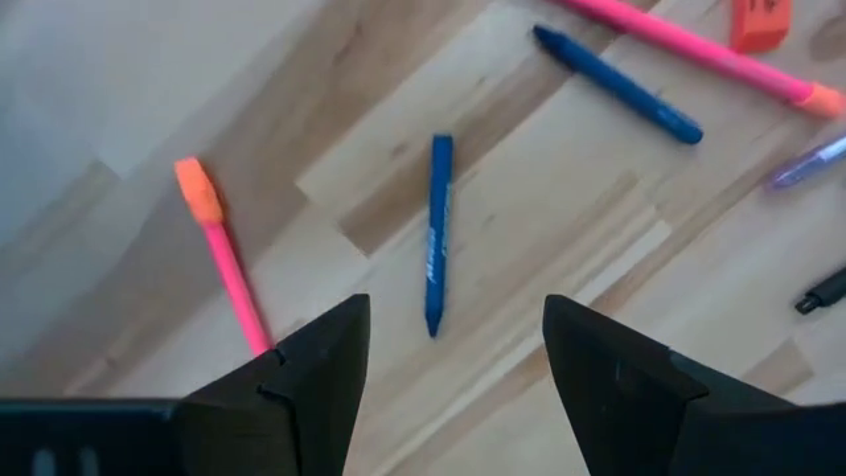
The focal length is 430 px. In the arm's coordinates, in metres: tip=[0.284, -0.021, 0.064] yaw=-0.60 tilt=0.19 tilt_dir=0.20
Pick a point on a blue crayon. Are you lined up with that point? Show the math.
Blue crayon: at (434, 232)
Going straight down, the gripper lands at: (427, 250)
Gap right in the picture ≈ 0.003 m
Gap up in the picture ≈ 0.008 m
Picture right, in the arm's axes = (cos(yaw), sin(yaw)) = (cos(-0.60), sin(-0.60)) = (0.825, -0.565)
Picture up, in the arm's axes = (-sin(yaw), cos(yaw)) = (0.565, 0.825)
Move = gap right × picture right + gap up × picture up = 0.003 × (0.825, -0.565) + 0.008 × (0.565, 0.825) = (0.007, 0.005) m
Goal = tip + move = (0.284, -0.021) + (0.007, 0.005) = (0.291, -0.016) m
Length of the move = √(0.007² + 0.005²) = 0.009 m
Lined up (within 0.02 m)? 0.009 < 0.02, so yes
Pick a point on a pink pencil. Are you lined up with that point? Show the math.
Pink pencil: at (228, 262)
Going straight down, the gripper lands at: (427, 250)
Gap right in the picture ≈ -0.080 m
Gap up in the picture ≈ -0.002 m
Picture right, in the arm's axes = (cos(yaw), sin(yaw)) = (cos(-0.60), sin(-0.60)) = (0.825, -0.565)
Picture up, in the arm's axes = (-sin(yaw), cos(yaw)) = (0.565, 0.825)
Move = gap right × picture right + gap up × picture up = -0.080 × (0.825, -0.565) + (-0.002) × (0.565, 0.825) = (-0.067, 0.044) m
Goal = tip + move = (0.284, -0.021) + (-0.067, 0.044) = (0.217, 0.023) m
Length of the move = √((-0.067)² + 0.044²) = 0.080 m
Lined up (within 0.02 m)? 0.080 ≥ 0.02, so no
